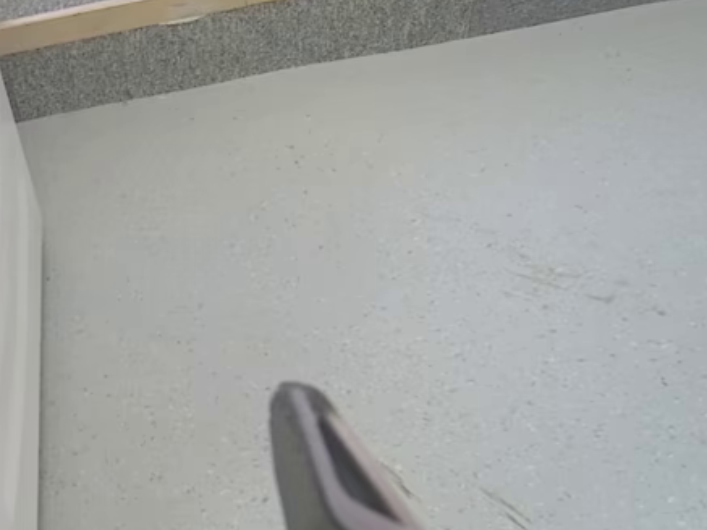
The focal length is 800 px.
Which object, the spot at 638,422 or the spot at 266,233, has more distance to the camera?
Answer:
the spot at 266,233
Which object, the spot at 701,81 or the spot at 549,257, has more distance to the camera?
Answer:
the spot at 701,81
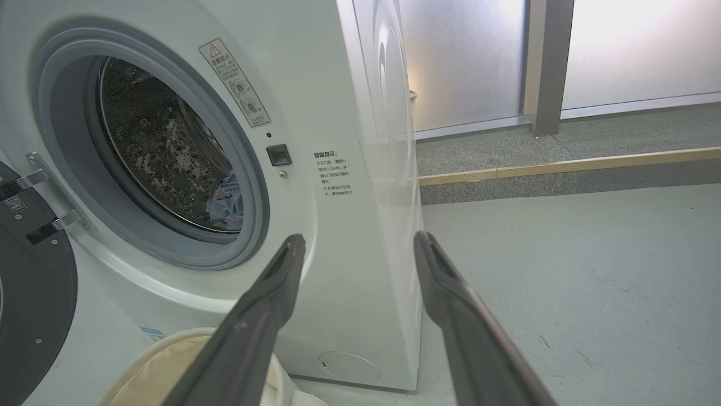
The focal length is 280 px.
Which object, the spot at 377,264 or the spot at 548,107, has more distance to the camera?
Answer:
the spot at 548,107
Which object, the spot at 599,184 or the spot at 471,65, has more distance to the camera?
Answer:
the spot at 471,65
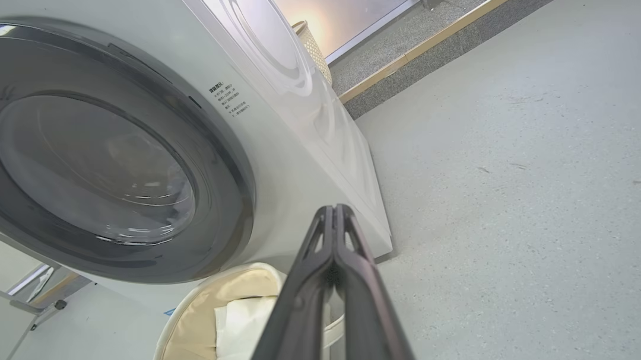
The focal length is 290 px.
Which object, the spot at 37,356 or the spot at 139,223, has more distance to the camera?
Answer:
the spot at 37,356
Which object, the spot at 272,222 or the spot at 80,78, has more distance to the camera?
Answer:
the spot at 272,222
